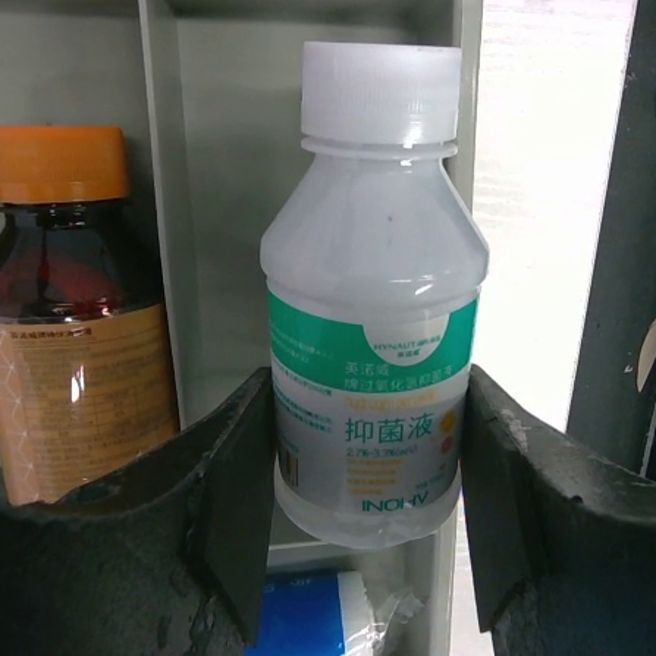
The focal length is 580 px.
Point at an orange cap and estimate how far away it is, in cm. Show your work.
Location: (37, 163)
Edge pixels: (55, 126), (55, 201)
Span in the image = 201 - 126 = 75 px
True span ≈ 1.5 cm
Distance from the camera = focal length * true span / span in the image = 580 * 1.5 / 75 = 11.6 cm
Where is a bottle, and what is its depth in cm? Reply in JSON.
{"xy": [376, 253], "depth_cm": 9.9}
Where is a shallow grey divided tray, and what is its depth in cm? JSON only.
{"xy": [173, 47], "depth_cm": 14.3}
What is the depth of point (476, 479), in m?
0.114
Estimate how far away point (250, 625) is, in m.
0.101
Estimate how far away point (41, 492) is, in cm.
12.9
